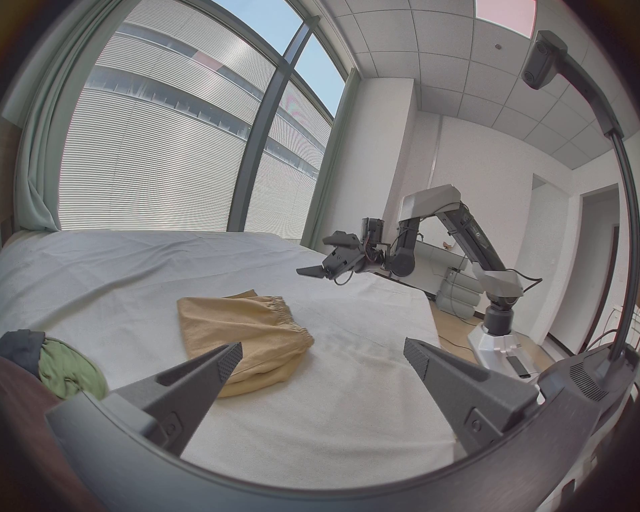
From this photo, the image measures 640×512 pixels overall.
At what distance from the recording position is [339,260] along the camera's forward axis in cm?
37.2

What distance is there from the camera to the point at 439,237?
7.363ft

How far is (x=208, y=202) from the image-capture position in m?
1.170

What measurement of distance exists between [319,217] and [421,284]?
185.5cm

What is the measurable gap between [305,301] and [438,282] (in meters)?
2.600

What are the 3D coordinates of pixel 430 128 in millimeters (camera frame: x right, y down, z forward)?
(1768, -2044, 2102)

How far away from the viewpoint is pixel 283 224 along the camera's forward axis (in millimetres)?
1876

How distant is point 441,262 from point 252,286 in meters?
2.459

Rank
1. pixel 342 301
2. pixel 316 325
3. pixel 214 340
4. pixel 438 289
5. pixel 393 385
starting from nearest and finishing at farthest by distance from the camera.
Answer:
pixel 214 340
pixel 393 385
pixel 316 325
pixel 342 301
pixel 438 289

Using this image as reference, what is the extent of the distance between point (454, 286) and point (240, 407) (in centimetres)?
256.8

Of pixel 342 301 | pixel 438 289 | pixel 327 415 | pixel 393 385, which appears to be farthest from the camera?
pixel 438 289

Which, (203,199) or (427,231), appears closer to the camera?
(203,199)

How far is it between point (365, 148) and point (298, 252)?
164.3cm

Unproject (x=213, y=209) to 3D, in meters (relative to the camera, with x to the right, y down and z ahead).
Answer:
(-0.852, -0.376, 1.234)

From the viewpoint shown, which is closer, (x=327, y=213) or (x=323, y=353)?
(x=323, y=353)

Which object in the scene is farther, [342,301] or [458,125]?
[458,125]

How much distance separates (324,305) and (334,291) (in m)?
0.150

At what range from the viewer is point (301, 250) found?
1316mm

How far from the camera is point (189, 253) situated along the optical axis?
633 mm

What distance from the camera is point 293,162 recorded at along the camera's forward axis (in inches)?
66.53

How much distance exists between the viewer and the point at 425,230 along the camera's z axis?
7.609 ft

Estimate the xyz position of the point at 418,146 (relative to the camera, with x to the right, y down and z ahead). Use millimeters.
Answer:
(1541, -1710, 2219)

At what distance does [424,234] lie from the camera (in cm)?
232.0
